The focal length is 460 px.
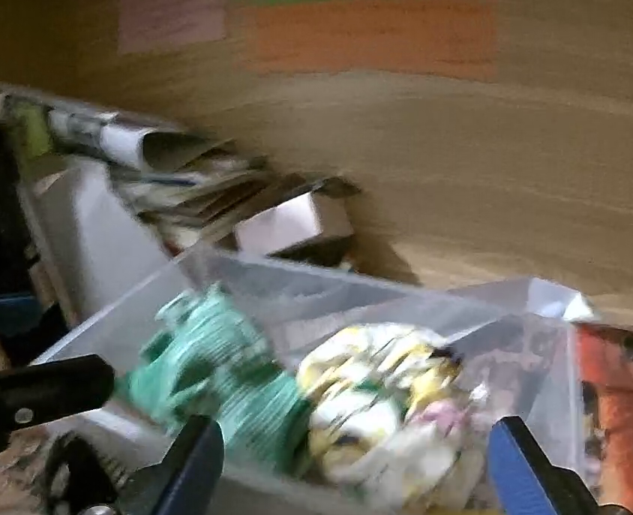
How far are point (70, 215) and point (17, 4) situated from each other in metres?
0.283

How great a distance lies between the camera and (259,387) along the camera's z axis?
20.6 cm

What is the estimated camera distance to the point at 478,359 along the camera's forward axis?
1.036 feet

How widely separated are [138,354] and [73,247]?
0.129 metres

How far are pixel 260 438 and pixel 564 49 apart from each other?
31.9 cm

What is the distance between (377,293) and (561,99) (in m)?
0.199

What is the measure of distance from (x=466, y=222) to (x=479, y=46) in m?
0.143

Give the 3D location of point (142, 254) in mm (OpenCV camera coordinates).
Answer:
(-137, -4, 348)

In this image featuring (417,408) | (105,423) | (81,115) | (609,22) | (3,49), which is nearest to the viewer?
(417,408)

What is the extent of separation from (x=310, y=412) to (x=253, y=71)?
0.319 metres

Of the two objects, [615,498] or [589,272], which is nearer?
[615,498]

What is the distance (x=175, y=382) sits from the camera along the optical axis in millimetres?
197

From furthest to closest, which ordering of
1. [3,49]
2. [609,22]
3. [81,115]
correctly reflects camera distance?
[3,49], [81,115], [609,22]

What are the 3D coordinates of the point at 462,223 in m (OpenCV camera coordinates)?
(0.119, -0.030, 0.367)

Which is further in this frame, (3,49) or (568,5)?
(3,49)

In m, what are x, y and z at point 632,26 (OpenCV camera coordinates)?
(0.218, -0.174, 0.243)

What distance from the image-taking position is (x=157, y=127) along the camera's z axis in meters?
0.340

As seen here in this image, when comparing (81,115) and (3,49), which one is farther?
(3,49)

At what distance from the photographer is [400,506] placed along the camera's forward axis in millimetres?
133

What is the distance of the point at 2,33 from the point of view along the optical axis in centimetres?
37.2

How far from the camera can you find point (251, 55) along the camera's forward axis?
391 millimetres

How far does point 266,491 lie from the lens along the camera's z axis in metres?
0.148

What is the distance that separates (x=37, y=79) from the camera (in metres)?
0.437
